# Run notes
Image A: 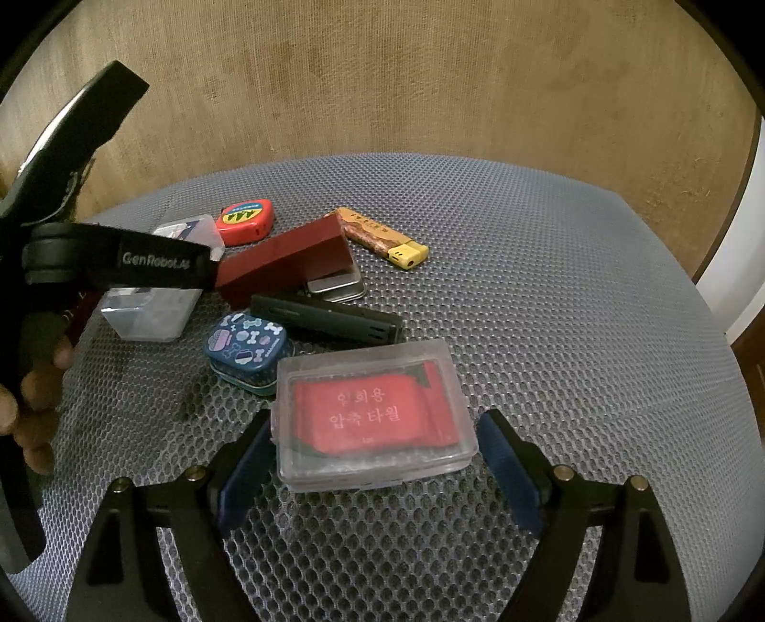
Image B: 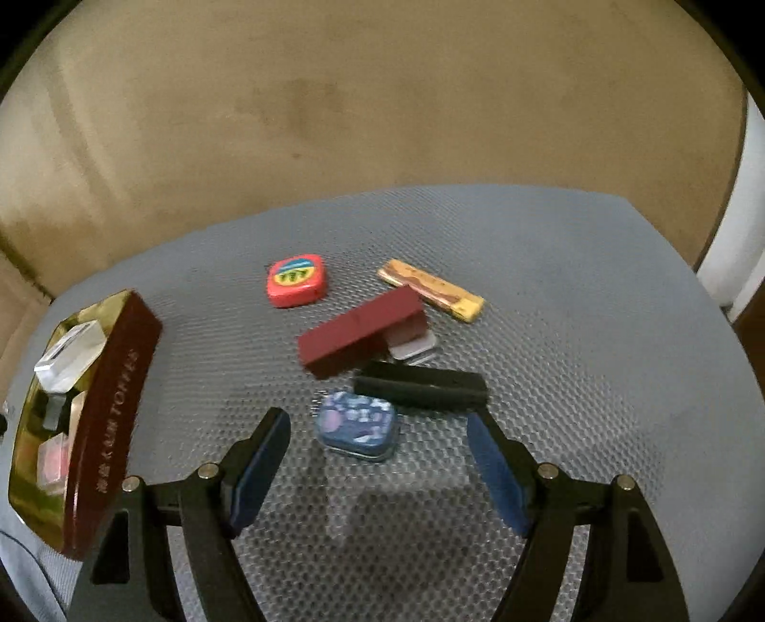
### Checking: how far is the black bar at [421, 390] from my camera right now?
about 0.149 m

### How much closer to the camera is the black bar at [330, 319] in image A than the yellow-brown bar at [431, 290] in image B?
0.078 m

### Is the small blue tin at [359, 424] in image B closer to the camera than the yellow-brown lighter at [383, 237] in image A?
yes

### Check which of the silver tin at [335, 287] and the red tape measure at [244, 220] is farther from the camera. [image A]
the red tape measure

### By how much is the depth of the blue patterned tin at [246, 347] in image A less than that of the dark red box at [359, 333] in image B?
0.049 m

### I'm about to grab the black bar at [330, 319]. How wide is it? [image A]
about 0.014 m

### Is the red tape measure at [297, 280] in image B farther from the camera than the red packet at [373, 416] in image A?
yes

